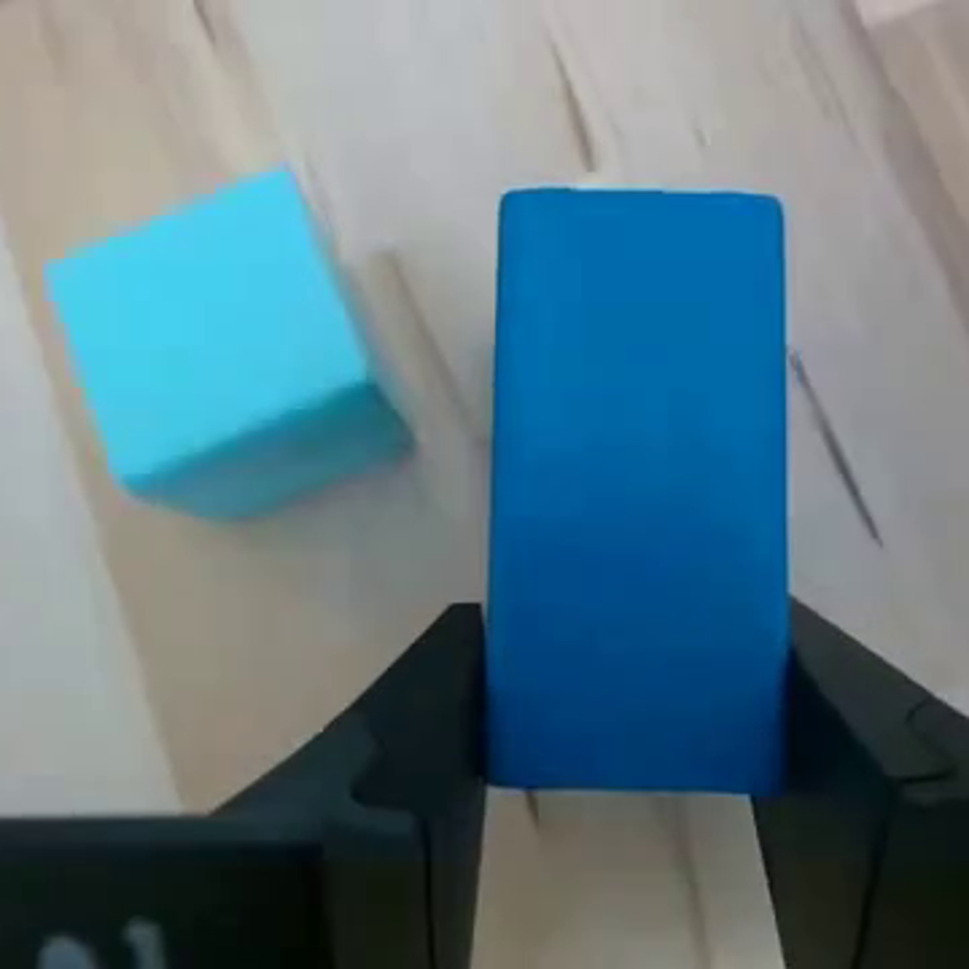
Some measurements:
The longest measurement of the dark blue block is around fifty-four millimetres.
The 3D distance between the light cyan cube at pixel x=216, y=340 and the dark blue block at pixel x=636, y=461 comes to forty-five millimetres.
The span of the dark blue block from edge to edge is twenty-six millimetres.
